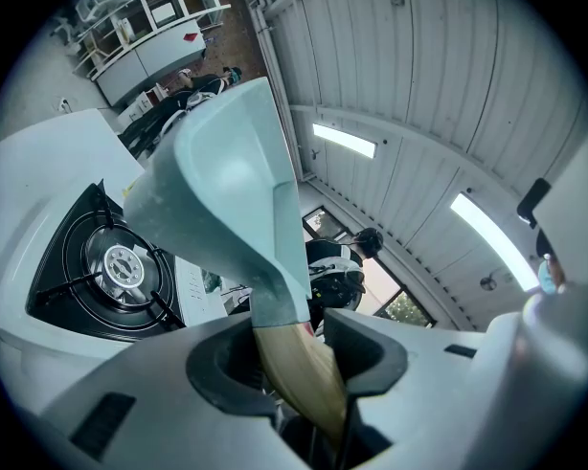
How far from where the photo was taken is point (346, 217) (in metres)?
3.121

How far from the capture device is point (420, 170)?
135.9 cm

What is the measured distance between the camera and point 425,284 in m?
1.907

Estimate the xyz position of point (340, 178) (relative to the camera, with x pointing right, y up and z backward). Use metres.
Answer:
(1.001, 1.232, -2.954)

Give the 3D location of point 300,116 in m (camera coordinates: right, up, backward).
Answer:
(0.125, 2.606, -2.675)

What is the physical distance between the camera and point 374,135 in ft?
5.402

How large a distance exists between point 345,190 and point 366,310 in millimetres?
2489

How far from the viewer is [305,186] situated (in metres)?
3.914

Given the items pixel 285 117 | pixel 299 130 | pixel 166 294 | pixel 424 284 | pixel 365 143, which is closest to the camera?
pixel 166 294

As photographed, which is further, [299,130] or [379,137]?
[299,130]

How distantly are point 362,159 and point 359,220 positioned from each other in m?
1.214

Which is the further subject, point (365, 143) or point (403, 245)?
point (403, 245)

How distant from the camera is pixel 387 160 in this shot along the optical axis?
5.648 feet

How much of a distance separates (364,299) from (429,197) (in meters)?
1.978

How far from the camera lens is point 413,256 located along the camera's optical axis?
2.186 m

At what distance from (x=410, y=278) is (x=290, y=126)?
12.375 feet

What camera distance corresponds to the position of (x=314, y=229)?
338.2 cm
